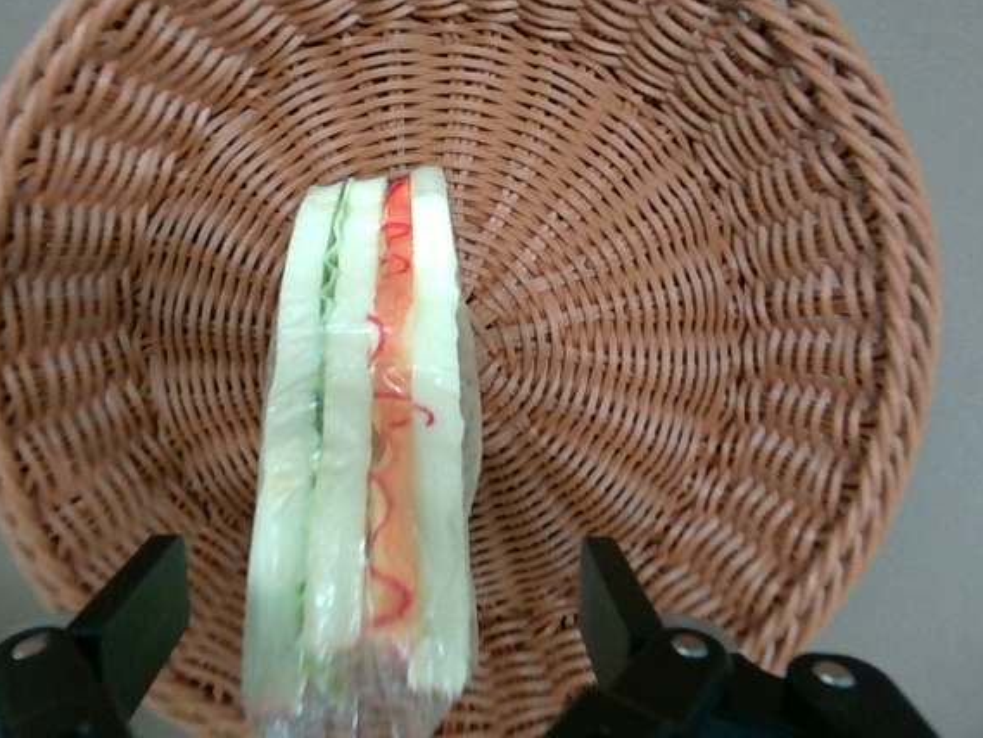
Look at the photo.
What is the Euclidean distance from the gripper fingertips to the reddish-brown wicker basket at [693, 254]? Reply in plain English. It's 14.5 centimeters.
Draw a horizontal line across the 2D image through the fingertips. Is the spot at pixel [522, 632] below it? Yes.
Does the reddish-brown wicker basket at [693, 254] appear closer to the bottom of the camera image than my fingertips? No.
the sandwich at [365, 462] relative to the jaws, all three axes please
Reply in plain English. About 0.5 centimeters to the left, 2.3 centimeters up and 0.4 centimeters back.
